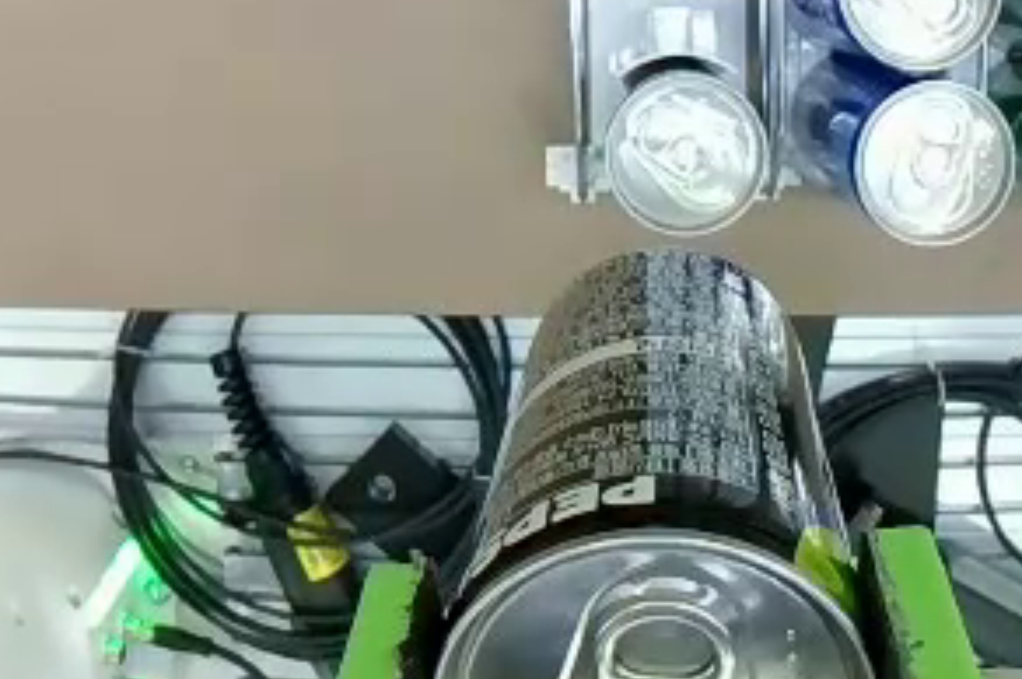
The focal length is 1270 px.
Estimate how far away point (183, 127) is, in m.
0.530
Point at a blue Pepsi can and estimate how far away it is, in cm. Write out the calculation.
Position in the image: (922, 159)
Endpoints: (882, 226), (917, 83)
Apparent size = √((917 - 882)² + (226 - 83)²) = 147 px
Physical size ≈ 4.5 cm
Depth = focal length × physical size / apparent size = 1270 × 4.5 / 147 = 38.9 cm
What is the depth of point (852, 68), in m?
0.405
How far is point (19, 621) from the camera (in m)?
0.592
